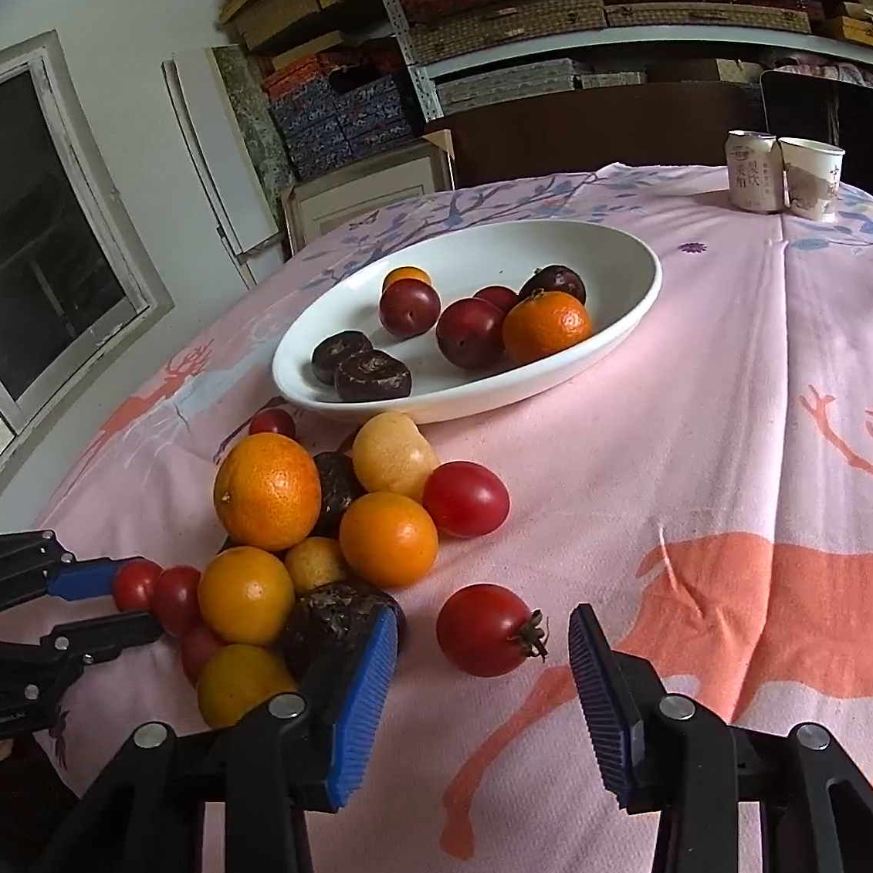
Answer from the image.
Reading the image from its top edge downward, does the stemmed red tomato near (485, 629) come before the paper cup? no
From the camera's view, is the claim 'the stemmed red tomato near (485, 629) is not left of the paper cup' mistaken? yes
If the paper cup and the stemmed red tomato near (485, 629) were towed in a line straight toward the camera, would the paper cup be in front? no
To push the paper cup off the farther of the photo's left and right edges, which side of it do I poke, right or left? right
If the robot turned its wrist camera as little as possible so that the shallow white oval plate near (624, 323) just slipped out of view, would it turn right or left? left
